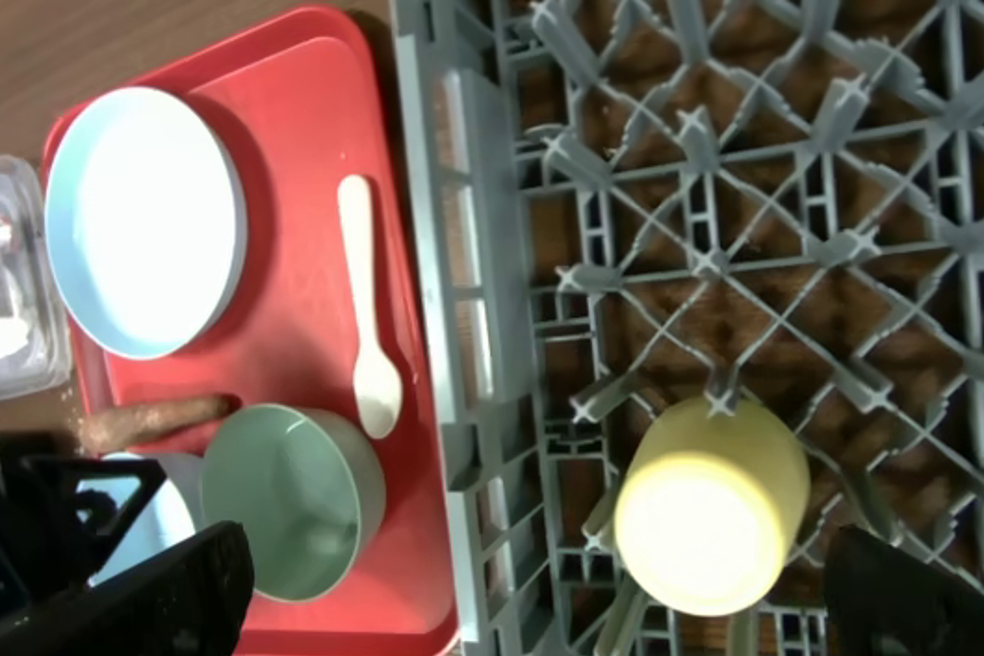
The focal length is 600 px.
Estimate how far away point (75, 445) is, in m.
0.481
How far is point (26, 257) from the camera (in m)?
0.469
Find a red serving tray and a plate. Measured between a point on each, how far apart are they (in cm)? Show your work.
Red serving tray: pixel (279, 86), depth ≈ 38.5 cm
Plate: pixel (147, 225), depth ≈ 42.8 cm
Gap in the image plane ≈ 14.0 cm
Depth gap = 42.8 - 38.5 = 4.3 cm
Straight-line distance = sqrt(gap in the image plane^2 + depth gap^2) = sqrt(14.0^2 + 4.3^2) = 14.6 cm
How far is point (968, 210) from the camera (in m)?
0.252
